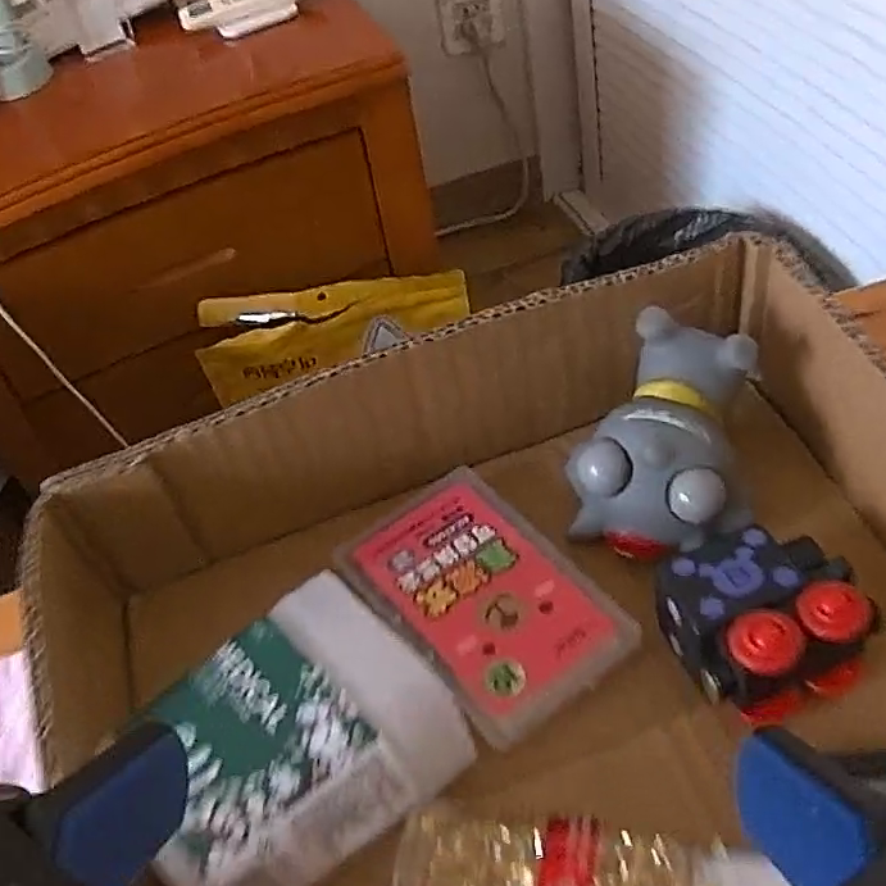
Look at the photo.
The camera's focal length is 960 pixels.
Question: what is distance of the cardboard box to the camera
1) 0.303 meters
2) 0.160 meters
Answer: 1

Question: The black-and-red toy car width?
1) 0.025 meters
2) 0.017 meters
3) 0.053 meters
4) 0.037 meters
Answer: 3

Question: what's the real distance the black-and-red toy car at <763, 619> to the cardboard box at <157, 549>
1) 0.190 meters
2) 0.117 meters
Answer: 1

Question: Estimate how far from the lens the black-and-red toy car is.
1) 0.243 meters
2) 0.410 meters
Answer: 1

